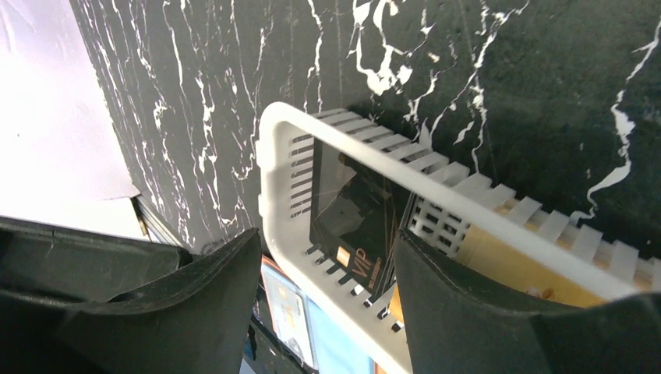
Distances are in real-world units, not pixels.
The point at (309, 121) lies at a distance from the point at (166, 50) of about 25.0 centimeters.
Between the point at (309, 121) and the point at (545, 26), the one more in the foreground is the point at (545, 26).
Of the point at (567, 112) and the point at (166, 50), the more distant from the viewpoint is the point at (166, 50).
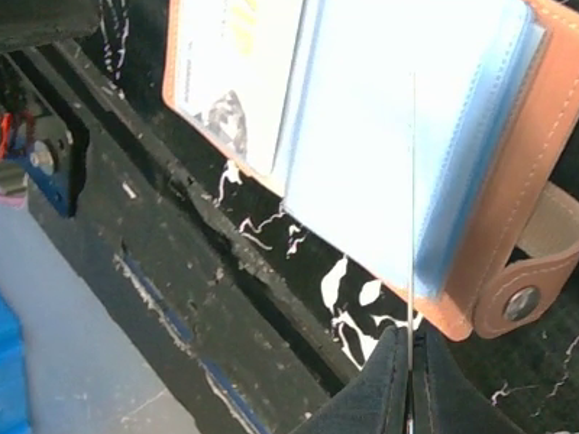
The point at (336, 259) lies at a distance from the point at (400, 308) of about 3.2 centimeters.
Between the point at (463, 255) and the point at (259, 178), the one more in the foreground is the point at (463, 255).
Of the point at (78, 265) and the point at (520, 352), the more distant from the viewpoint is the point at (78, 265).
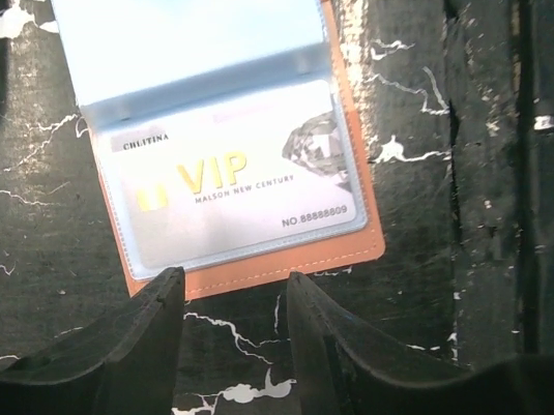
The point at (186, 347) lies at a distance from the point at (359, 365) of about 13.0 centimeters.
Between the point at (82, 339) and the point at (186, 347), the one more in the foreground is the point at (82, 339).
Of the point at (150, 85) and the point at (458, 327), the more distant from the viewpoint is the point at (458, 327).
